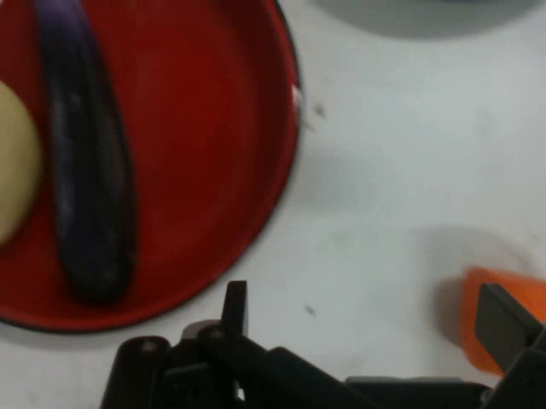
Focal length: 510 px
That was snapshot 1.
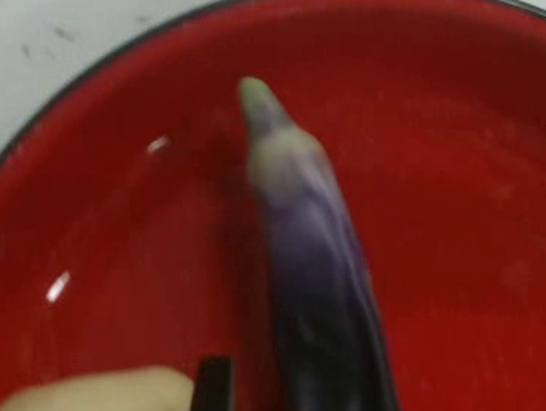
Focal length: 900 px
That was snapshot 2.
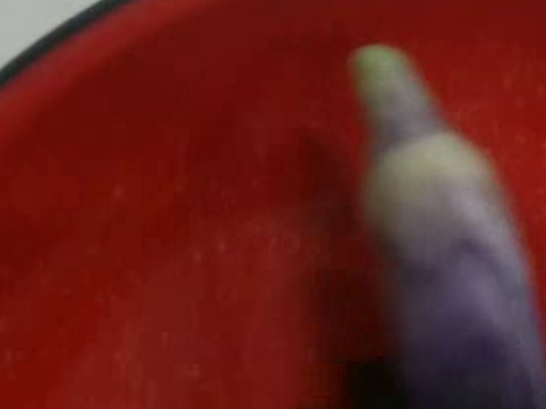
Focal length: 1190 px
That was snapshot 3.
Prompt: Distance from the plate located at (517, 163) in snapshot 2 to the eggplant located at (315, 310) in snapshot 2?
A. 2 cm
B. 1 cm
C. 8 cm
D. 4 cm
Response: C

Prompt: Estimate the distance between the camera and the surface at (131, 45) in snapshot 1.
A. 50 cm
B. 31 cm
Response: B

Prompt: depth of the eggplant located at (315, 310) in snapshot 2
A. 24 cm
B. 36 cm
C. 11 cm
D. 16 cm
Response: A

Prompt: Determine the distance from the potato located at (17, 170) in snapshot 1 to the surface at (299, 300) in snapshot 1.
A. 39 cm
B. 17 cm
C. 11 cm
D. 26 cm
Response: B

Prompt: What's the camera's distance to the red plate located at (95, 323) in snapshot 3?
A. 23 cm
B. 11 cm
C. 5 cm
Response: A

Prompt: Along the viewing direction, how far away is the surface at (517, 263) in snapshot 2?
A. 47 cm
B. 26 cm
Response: B

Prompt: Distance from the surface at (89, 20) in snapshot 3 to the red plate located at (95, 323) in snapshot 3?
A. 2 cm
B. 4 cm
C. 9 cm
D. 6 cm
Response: D

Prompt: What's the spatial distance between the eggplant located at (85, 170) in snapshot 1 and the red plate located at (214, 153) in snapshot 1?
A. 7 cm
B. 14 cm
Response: A

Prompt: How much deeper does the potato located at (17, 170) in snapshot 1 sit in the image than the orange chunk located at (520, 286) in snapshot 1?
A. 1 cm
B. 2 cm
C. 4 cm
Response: C

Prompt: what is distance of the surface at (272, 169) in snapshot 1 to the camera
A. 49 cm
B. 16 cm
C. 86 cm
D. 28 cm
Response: D

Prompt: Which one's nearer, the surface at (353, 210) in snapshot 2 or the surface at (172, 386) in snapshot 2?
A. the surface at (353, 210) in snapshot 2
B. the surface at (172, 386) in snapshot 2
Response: B

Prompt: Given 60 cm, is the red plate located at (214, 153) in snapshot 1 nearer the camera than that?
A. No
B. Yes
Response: B

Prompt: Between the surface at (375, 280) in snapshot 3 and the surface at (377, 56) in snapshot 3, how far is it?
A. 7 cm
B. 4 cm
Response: B

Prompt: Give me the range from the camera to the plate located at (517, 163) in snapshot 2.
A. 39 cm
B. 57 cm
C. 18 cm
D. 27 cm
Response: D

